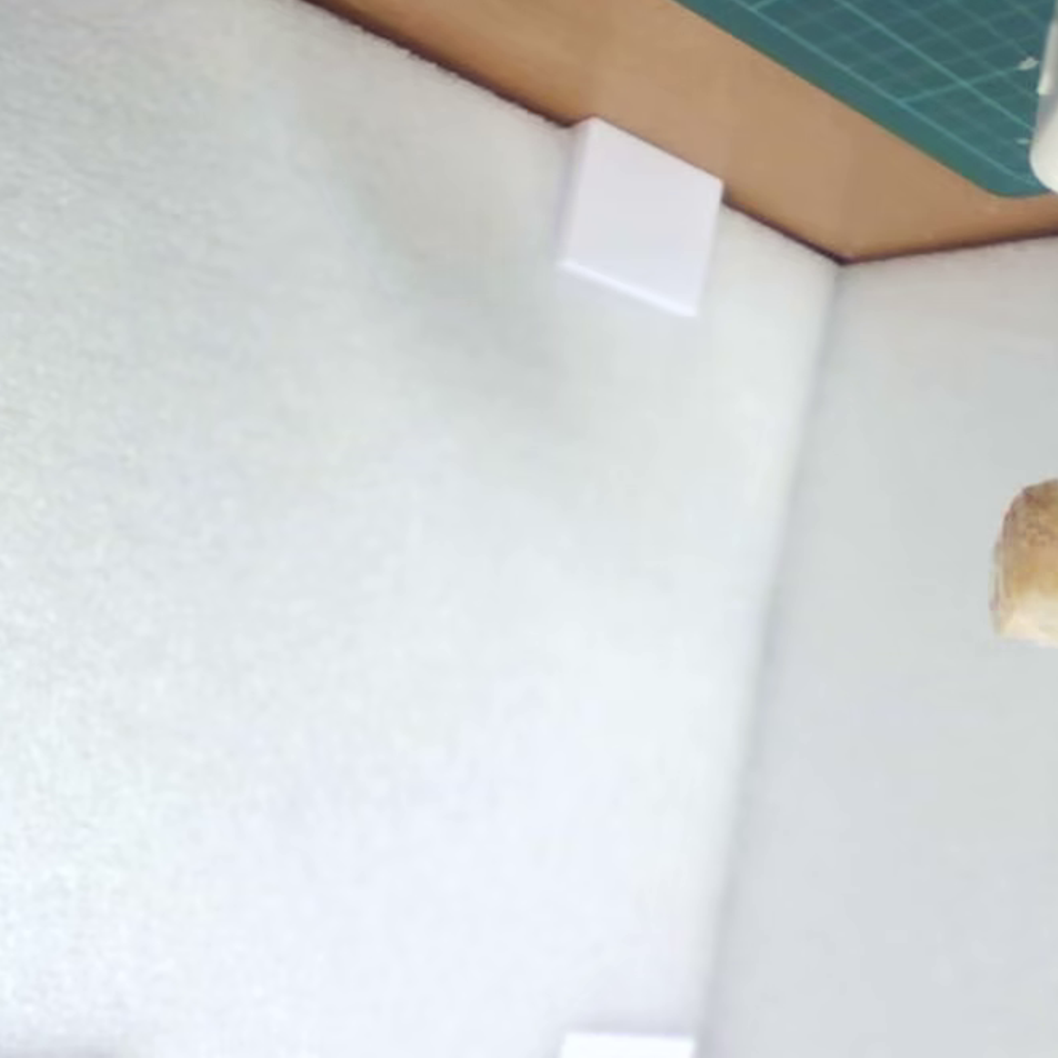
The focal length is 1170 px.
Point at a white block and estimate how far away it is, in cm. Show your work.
Location: (643, 197)
Edge pixels: (619, 292), (653, 147)
Size in pixels = sqrt((653 - 619)^2 + (292 - 147)^2) = 149 px
True size: about 7.4 cm
Distance from the camera = focal length * true size / size in pixels = 1170 * 7.4 / 149 = 58.1 cm
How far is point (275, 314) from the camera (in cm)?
49.6
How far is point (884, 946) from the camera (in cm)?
54.3
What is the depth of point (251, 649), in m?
0.49
